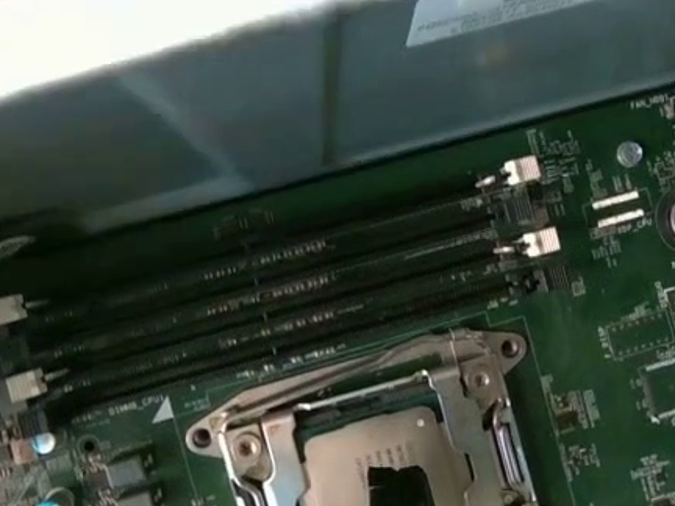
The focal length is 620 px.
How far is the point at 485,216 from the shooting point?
0.590ft

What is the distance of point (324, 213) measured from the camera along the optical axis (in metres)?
0.183

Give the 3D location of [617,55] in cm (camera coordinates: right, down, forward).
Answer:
(6.0, -4.2, 12.8)

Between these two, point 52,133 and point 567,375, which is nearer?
point 52,133

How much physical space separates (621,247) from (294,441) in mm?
113

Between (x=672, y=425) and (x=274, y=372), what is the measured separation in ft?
0.402

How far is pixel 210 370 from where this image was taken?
0.180 metres

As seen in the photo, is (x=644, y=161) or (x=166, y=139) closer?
(x=166, y=139)

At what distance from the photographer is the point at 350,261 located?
7.11 inches

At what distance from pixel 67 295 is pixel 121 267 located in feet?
0.055

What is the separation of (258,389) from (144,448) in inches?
1.46

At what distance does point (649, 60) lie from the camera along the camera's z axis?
0.146 metres

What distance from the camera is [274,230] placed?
0.598 feet

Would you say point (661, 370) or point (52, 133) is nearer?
point (52, 133)

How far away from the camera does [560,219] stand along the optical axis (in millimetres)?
185

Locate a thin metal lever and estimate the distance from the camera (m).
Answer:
[357, 391], 0.175 m

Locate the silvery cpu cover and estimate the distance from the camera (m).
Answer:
(477, 402), 0.178 m

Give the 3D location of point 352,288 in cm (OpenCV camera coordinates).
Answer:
(0.4, 1.0, 18.0)

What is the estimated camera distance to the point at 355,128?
132 millimetres
